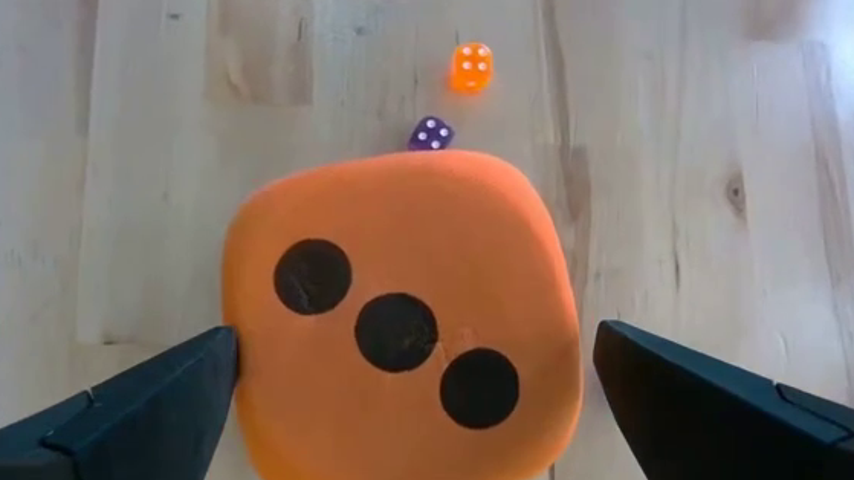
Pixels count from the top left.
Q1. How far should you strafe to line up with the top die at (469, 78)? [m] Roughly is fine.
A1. Right by 0.02 metres.

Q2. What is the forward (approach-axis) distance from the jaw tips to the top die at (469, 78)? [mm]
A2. 110 millimetres.

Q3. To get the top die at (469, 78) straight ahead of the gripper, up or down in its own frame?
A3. Up.

